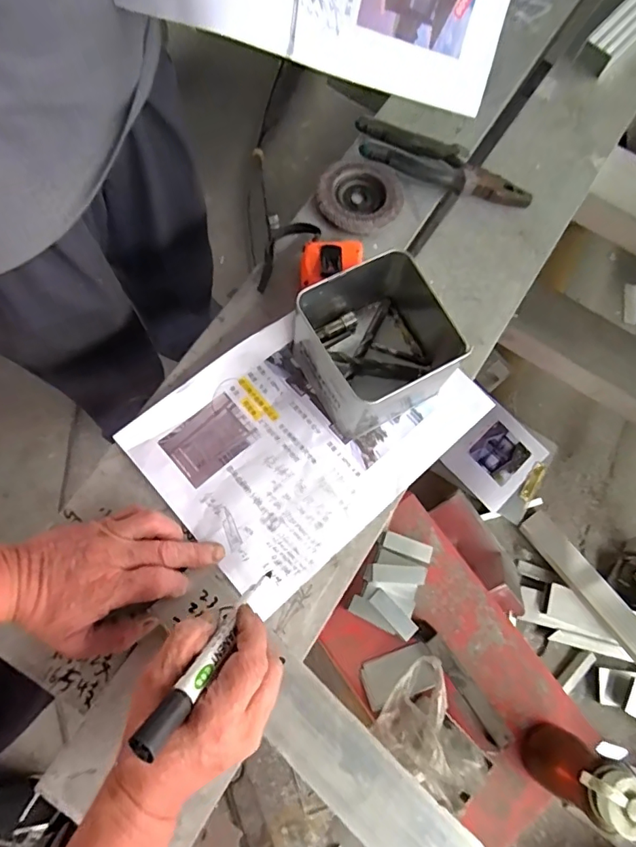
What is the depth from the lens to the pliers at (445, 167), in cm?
56.2
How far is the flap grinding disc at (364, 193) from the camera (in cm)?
54.4
